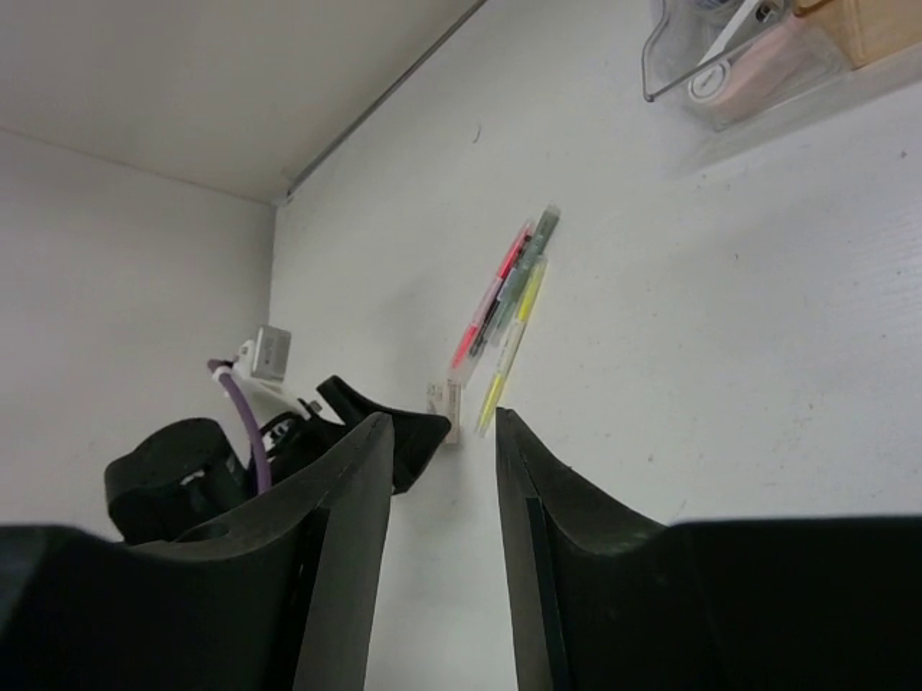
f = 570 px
1. What lateral offset separates the yellow-green pen seen at <523, 315> from the gripper's fingertips in m?
Right by 0.05 meters.
2. left or right to line up w/ the grey-green pen seen at <516, 281>?
Right.
3. distance from camera to the grey-green pen seen at <516, 281> in m?
0.46 meters.
